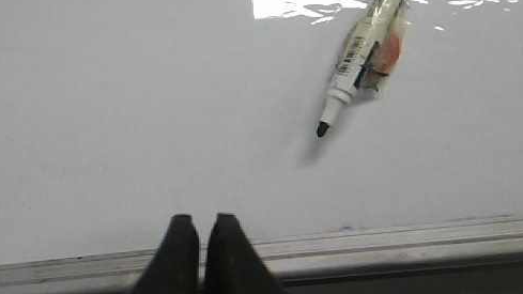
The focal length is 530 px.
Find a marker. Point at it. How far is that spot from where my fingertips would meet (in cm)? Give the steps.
Where the fingertips would meet: at (201, 252), depth ~ 11.6 cm
Marker: at (371, 39), depth ~ 27.8 cm
Forward = object depth - fingertip depth = 27.8 - 11.6 = 16.2 cm
Right of the fingertips ~ 8.9 cm
Down from the fingertips ~ -6.6 cm
Total distance = sqrt(forward**2 + right**2 + down**2) = sqrt(16.2**2 + 8.9**2 + (-6.6)**2) = 19.6 cm
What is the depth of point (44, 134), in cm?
30.2
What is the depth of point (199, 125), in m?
0.297
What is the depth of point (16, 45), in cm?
32.0
